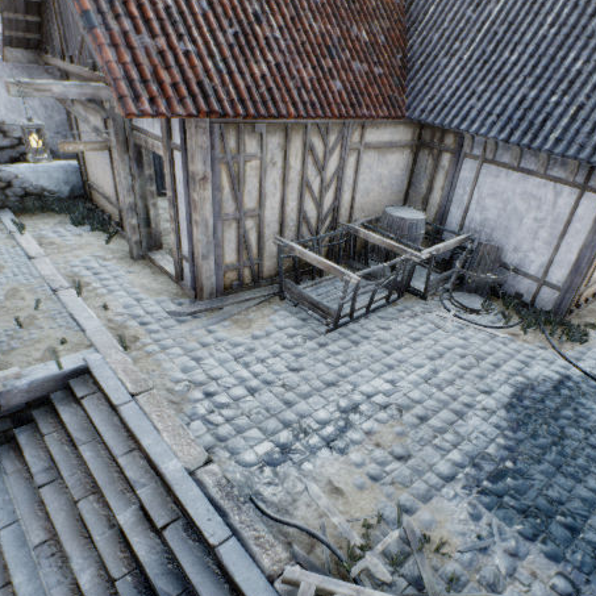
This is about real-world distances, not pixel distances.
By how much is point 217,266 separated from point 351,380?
3.02 metres

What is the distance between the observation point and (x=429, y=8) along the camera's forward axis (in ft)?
30.5

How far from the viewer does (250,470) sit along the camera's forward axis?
177 inches

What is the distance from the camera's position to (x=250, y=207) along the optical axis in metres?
7.24

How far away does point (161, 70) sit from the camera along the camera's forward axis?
5.79 m

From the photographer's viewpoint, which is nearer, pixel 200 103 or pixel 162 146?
pixel 200 103

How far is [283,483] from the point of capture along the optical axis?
437cm

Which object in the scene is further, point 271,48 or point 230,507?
point 271,48

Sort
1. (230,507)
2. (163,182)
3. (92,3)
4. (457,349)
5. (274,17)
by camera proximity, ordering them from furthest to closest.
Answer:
(163,182) > (274,17) > (457,349) > (92,3) > (230,507)

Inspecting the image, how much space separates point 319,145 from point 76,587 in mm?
7050

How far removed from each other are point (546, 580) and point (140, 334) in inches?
235

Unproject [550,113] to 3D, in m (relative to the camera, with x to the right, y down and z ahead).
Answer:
(4.08, -2.93, 6.81)

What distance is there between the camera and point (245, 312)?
7344 millimetres

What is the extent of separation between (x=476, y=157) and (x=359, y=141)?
7.85ft

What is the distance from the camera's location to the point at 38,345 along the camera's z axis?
616 cm

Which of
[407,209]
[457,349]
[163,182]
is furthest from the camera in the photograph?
[163,182]

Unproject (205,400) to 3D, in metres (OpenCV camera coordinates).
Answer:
(-1.17, 1.34, 5.40)

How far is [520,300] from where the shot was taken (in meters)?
8.32

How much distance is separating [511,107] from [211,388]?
673 centimetres

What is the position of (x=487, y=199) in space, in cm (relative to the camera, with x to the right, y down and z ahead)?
(385, -196, 847)

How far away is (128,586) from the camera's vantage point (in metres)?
3.89

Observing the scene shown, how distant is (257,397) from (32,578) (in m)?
3.02

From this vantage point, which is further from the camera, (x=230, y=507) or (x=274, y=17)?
(x=274, y=17)
